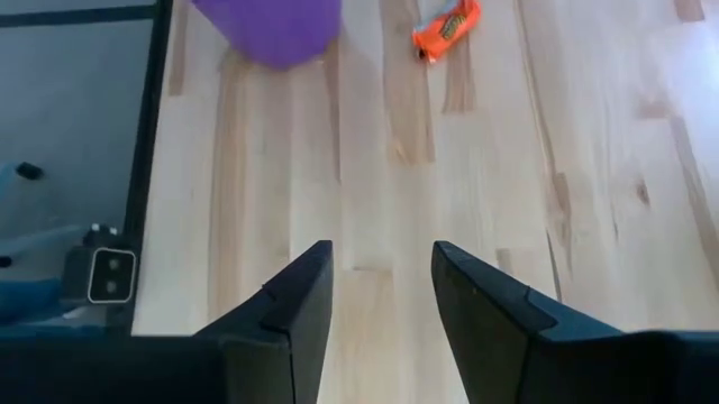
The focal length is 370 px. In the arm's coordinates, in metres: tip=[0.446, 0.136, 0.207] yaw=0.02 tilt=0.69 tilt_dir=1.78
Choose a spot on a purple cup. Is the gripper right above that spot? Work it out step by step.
Purple cup: pixel (281, 31)
Going straight down, the gripper lands at: (409, 299)
Gap right in the picture ≈ -0.094 m
Gap up in the picture ≈ 0.210 m
Picture right, in the arm's axes = (cos(yaw), sin(yaw)) = (cos(0.02), sin(0.02)) = (1.000, 0.020)
Picture up, in the arm's axes = (-sin(yaw), cos(yaw)) = (-0.020, 1.000)
Move = gap right · picture right + gap up · picture up = -0.094 · (1.000, 0.020) + 0.210 · (-0.020, 1.000) = (-0.098, 0.208) m
Target = tip + move = (0.446, 0.136) + (-0.098, 0.208) = (0.348, 0.344) m
Length of the move = √((-0.098)² + 0.208²) = 0.230 m
Lined up (within 0.02 m)? 0.230 ≥ 0.02, so no
